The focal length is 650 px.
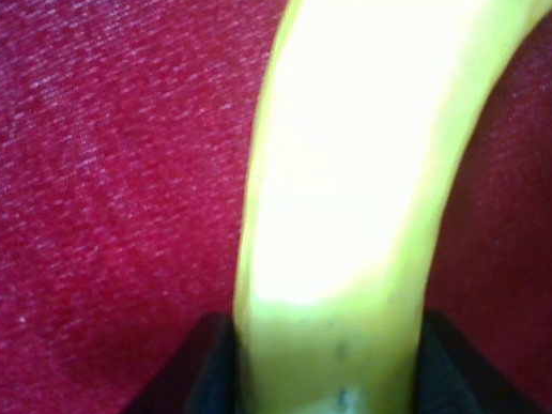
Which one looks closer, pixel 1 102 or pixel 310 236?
pixel 310 236

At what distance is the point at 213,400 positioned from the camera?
0.299 ft

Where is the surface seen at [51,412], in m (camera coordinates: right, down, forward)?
(-0.048, 0.044, 0.142)

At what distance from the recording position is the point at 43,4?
11.7 centimetres

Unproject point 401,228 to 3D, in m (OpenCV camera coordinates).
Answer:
(0.018, 0.003, 0.092)

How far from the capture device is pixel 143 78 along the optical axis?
0.122m

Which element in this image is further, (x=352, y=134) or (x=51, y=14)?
(x=51, y=14)

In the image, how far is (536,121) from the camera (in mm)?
124

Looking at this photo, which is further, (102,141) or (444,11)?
(102,141)

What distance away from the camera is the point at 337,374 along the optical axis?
0.315ft

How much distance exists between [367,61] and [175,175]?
0.054 metres

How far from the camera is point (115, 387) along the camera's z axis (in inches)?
5.54

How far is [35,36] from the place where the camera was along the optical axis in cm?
11.9

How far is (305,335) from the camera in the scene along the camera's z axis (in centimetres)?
9.5

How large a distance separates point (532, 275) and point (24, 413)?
110mm

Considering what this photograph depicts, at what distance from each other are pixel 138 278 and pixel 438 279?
61 mm

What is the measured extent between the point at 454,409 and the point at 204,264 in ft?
0.206

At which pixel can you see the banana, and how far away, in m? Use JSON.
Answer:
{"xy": [356, 151], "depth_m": 0.089}
